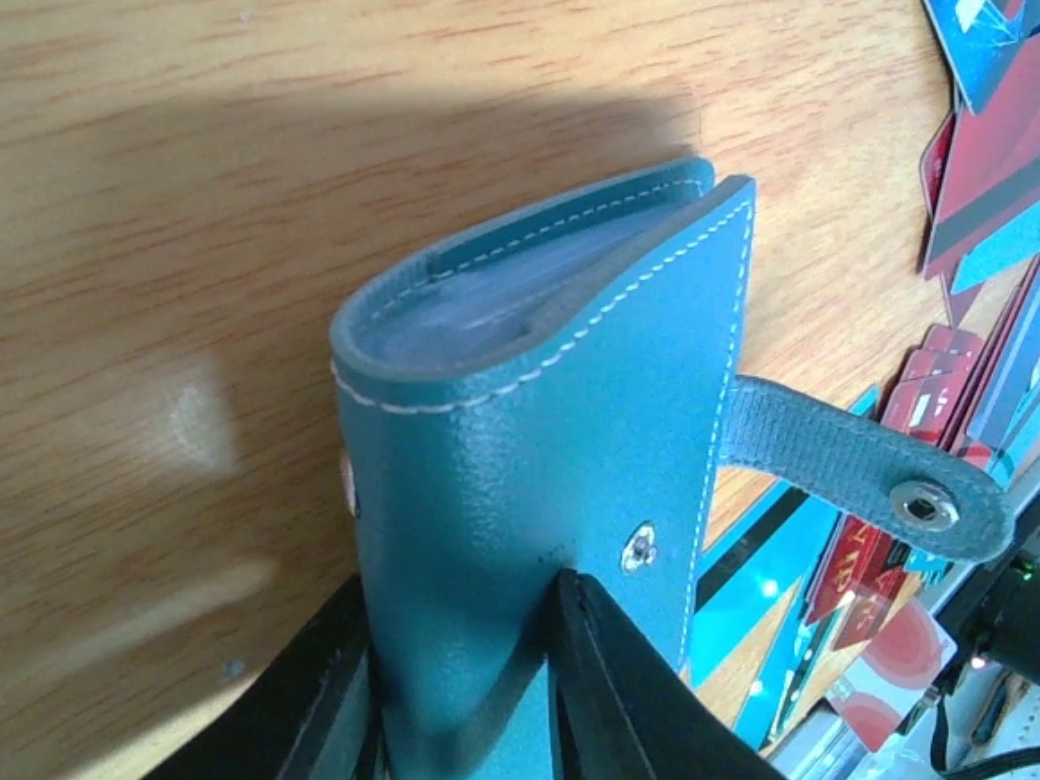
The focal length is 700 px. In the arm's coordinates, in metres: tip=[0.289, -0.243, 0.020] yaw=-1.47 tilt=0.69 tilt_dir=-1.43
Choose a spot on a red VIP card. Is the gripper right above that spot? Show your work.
Red VIP card: at (996, 164)
Spot straight below the gripper: (470, 612)
Offset right in the picture ≈ 0.175 m
Offset up in the picture ≈ 0.045 m
Picture right, in the arm's axes = (cos(yaw), sin(yaw)) = (cos(-1.47), sin(-1.47)) = (0.101, -0.995)
Picture up, in the arm's axes = (-sin(yaw), cos(yaw)) = (0.995, 0.101)
Move = offset right × picture right + offset up × picture up = 0.175 × (0.101, -0.995) + 0.045 × (0.995, 0.101) = (0.062, -0.170) m
New position = tip + move = (0.289, -0.243) + (0.062, -0.170) = (0.351, -0.413) m
Distance to move = √(0.062² + (-0.170)²) = 0.181 m
Lined up (within 0.02 m)? 0.181 ≥ 0.02, so no
